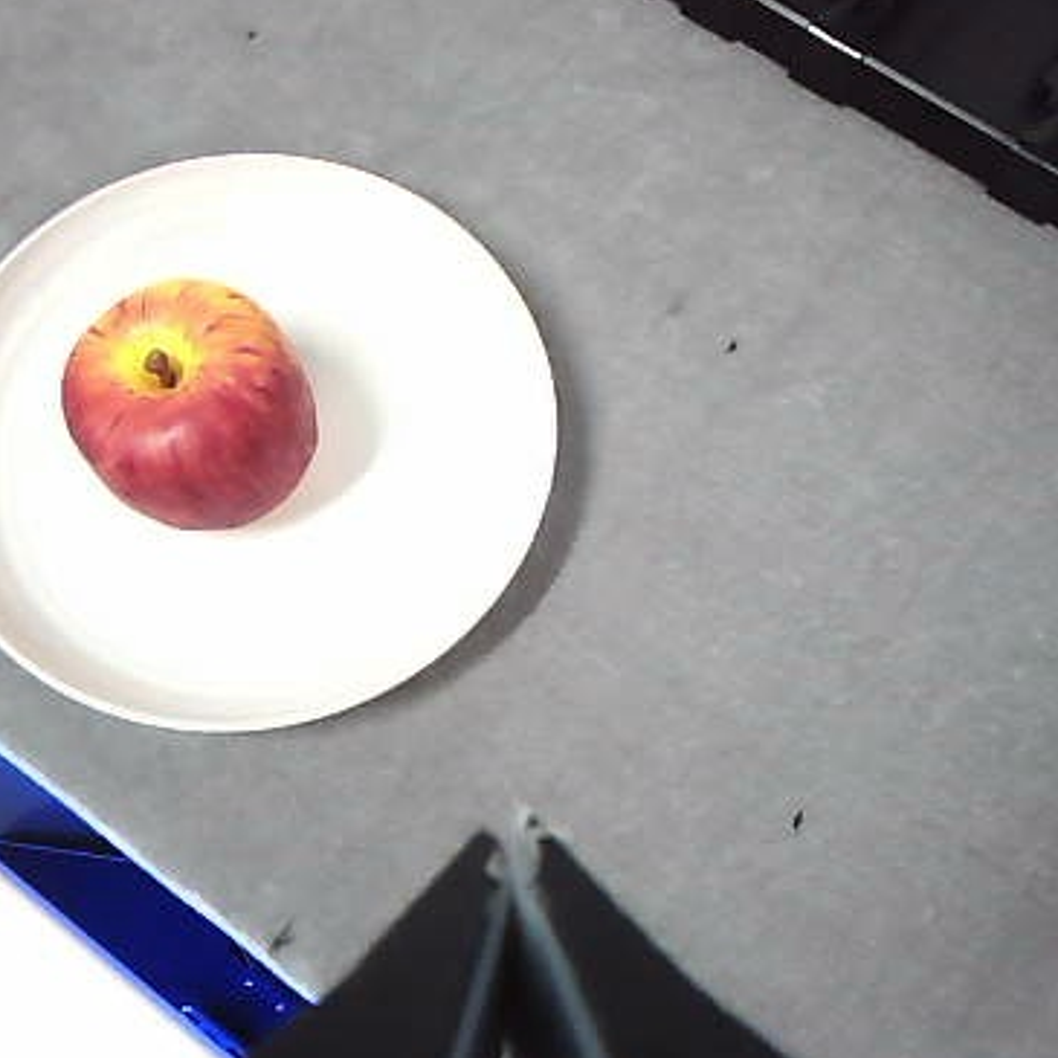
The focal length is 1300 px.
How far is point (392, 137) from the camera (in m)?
0.480
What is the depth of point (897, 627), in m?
0.428
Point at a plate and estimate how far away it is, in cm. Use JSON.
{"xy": [288, 618], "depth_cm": 41.8}
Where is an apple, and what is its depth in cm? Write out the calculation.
Pixel: (186, 392)
Edges: (133, 293), (245, 519)
Apparent size = sqrt((245 - 133)**2 + (519 - 293)**2) = 252 px
Actual size ~ 7.3 cm
Depth = focal length * actual size / apparent size = 1300 * 7.3 / 252 = 37.7 cm
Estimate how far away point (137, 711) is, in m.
0.395
